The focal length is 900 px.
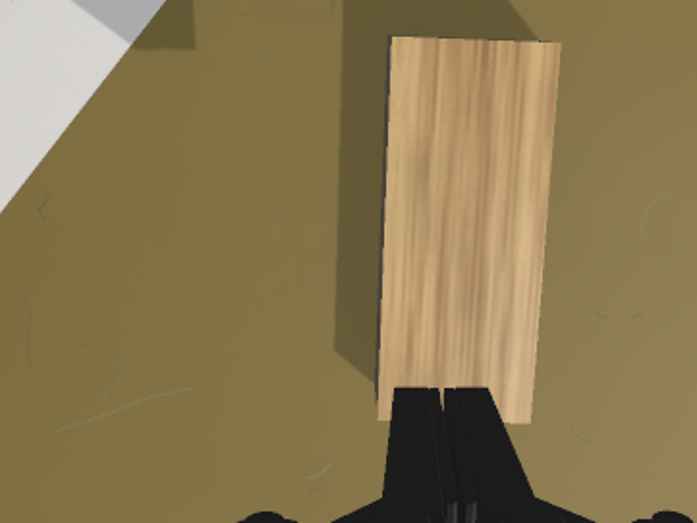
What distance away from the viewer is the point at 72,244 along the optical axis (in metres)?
0.263

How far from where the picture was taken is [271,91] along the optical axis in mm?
251

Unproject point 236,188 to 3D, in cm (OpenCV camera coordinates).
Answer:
(-3.2, -2.1, 25.8)

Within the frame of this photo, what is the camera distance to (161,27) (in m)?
0.247

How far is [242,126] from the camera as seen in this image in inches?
9.99

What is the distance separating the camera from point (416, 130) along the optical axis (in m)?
0.228

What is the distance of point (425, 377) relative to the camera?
246 millimetres

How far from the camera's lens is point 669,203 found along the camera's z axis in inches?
10.22

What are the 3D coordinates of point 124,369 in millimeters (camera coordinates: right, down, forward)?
(-67, 32, 273)

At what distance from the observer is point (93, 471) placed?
281mm
